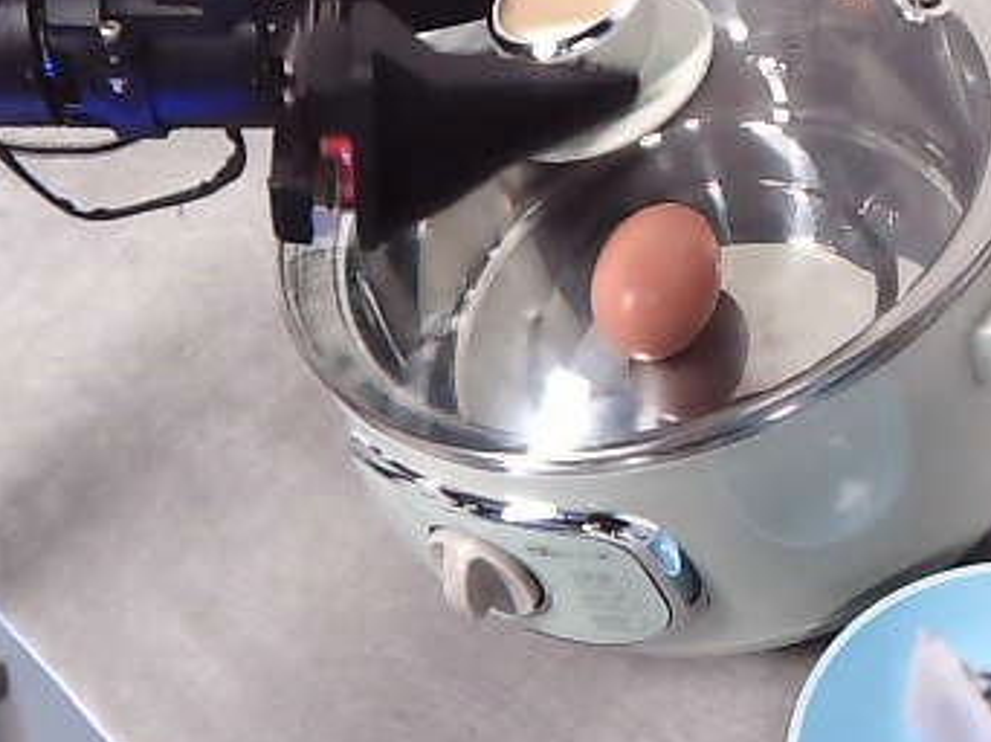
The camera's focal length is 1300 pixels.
Q: How far past the fingertips, in the pointing direction, is the lid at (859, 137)?
A: approximately 32.8 cm
Q: Where does the lid sit laterally compared with the fingertips?
A: right 12.7 cm
Q: Along the gripper's forward direction, how far do the fingertips have left to the brown egg at (662, 259)?
A: approximately 29.8 cm
Q: which way to nudge the arm for the brown egg at (662, 259), left or right
A: right
Q: wrist view, how much up or down to line the jaws with the lid?
A: up 1.0 cm
